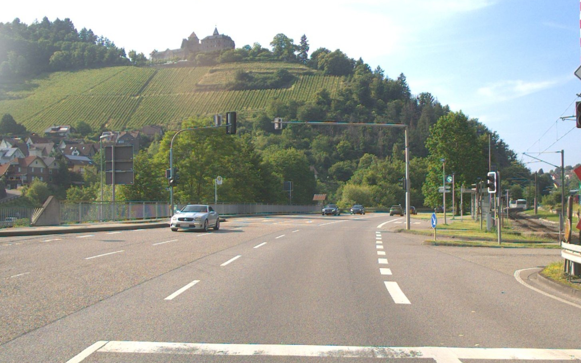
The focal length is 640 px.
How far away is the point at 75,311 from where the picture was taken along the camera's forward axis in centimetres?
887

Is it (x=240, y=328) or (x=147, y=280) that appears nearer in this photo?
(x=240, y=328)

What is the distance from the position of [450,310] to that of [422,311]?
0.49 m

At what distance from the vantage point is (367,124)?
125 ft

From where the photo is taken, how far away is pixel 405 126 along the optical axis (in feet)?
125

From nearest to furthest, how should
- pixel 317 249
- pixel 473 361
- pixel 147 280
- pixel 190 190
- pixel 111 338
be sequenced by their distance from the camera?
pixel 473 361 → pixel 111 338 → pixel 147 280 → pixel 317 249 → pixel 190 190

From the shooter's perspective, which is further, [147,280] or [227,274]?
[227,274]

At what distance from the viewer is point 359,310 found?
9.36 meters

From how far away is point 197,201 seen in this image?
213ft

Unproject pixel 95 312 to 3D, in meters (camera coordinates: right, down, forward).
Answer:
(-2.64, 1.70, 8.75)

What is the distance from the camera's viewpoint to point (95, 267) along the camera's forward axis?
47.5 ft

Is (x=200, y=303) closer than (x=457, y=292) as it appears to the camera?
Yes

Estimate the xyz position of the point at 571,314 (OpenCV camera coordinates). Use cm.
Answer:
(428, 194, 968)

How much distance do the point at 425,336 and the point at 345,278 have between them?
6.05 metres

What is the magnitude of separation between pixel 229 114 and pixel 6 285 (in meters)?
30.1

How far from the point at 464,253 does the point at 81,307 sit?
15.6 meters

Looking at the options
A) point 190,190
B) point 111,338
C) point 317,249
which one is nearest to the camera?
point 111,338

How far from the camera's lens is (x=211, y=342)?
23.2 feet

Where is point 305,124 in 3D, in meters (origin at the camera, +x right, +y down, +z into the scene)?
(0.91, -3.24, 38.21)

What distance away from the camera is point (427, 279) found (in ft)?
44.8

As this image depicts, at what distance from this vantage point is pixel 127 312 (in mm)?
8869

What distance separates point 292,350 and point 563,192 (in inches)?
2702

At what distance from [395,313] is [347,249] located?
13140 millimetres
